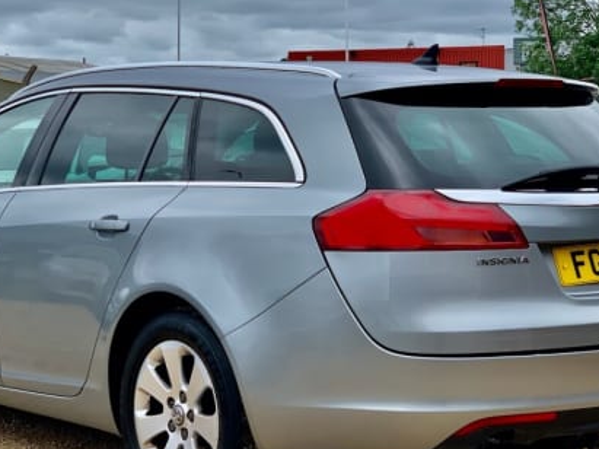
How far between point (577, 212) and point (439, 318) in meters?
0.60

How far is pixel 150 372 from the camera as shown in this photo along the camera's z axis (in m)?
4.72

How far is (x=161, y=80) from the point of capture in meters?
5.19

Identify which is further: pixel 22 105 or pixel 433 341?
pixel 22 105

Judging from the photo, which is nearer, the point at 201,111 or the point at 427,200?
the point at 427,200

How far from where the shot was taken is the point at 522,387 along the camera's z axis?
13.6 ft

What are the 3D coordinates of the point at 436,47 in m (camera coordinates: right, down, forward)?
(0.55, -0.71, 5.32)

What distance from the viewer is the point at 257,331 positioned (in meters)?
4.28

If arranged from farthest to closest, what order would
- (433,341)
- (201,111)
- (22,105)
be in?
(22,105), (201,111), (433,341)

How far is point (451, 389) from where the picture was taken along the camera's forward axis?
13.4ft

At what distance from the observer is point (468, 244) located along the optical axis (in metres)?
4.11

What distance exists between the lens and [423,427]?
4111 millimetres

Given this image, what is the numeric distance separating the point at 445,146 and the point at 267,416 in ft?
3.42

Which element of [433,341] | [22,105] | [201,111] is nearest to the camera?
[433,341]

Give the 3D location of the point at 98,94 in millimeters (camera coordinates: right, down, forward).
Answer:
(-827, -536, 5447)

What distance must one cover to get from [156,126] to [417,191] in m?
1.33

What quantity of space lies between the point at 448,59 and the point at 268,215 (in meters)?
63.9

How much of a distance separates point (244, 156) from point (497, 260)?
1.02 meters

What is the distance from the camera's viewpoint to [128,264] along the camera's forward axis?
4778 mm

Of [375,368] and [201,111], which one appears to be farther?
[201,111]

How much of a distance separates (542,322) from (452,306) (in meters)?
0.29

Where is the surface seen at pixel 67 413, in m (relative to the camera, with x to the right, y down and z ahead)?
(-0.91, 0.74, 5.22)

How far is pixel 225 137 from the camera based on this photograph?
4772 mm
